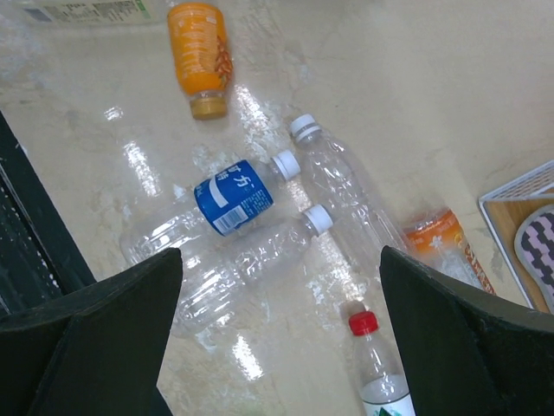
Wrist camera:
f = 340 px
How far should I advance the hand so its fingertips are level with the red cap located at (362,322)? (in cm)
About 7.0 centimetres along the axis.

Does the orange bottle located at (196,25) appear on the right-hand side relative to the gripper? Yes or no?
no

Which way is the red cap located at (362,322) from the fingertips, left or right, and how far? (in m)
Close to 0.090 metres to the right.

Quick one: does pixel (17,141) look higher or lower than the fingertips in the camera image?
Pixel (17,141) is higher in the camera image.

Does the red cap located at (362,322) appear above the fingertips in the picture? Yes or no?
No.

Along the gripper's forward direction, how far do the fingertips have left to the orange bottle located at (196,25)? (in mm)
The orange bottle located at (196,25): 299 millimetres.

